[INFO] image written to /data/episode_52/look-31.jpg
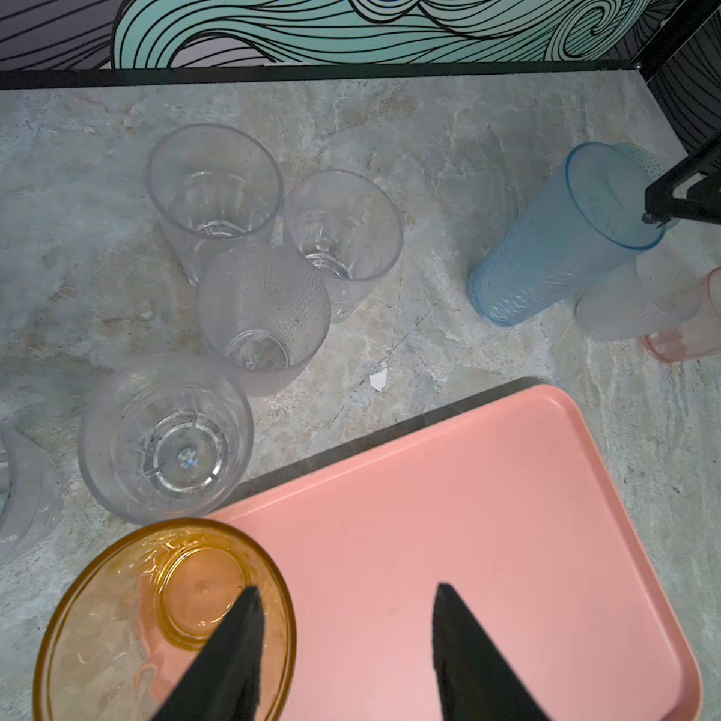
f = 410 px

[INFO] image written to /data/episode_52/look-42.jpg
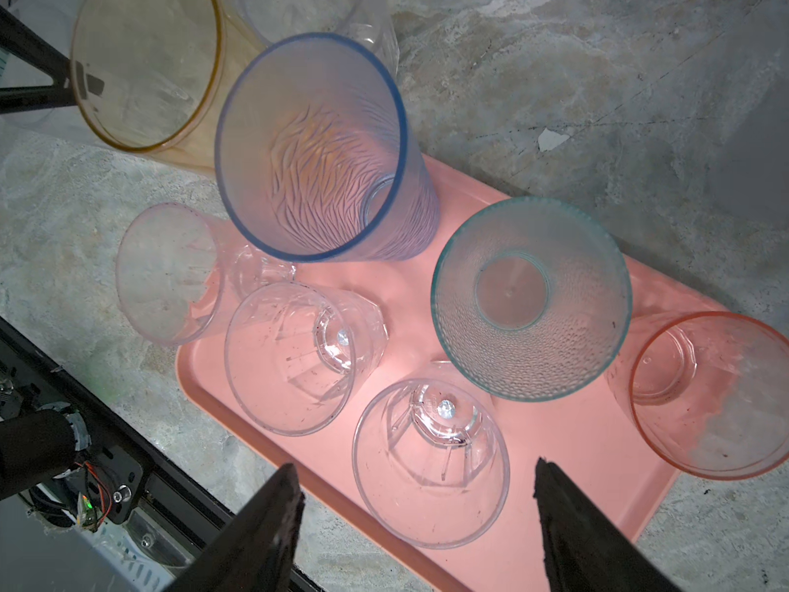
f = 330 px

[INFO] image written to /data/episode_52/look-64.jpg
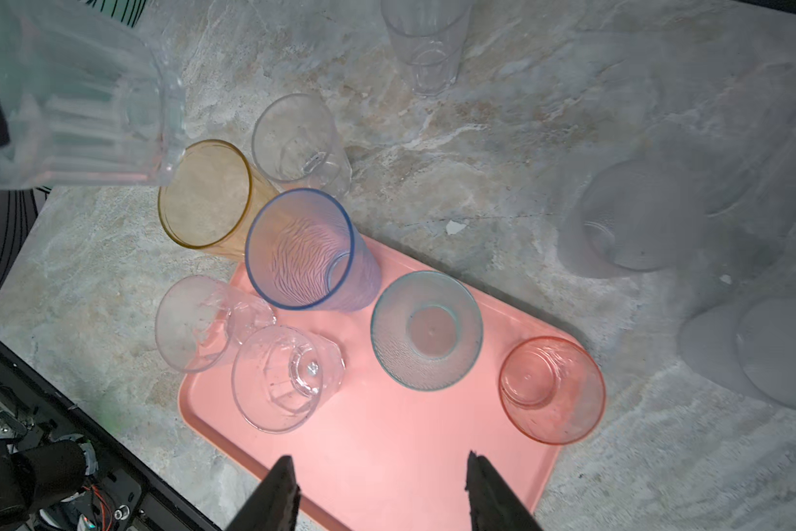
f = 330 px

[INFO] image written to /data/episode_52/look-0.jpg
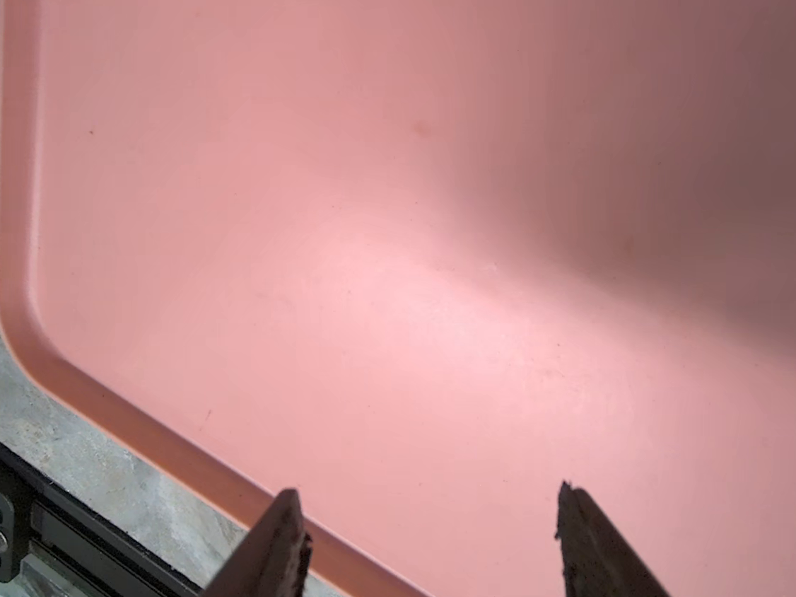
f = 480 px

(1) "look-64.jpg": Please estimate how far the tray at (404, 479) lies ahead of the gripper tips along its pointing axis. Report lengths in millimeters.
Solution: 153 millimetres
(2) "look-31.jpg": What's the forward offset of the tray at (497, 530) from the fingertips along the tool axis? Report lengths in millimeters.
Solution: 177 millimetres
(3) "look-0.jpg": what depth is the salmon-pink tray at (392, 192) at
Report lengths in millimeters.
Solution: 151 millimetres
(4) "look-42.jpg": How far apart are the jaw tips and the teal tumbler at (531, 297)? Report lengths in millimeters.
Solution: 82 millimetres
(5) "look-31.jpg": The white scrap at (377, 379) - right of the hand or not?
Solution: yes
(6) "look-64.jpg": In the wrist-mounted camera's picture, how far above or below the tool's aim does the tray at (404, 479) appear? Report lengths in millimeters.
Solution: 221 millimetres down
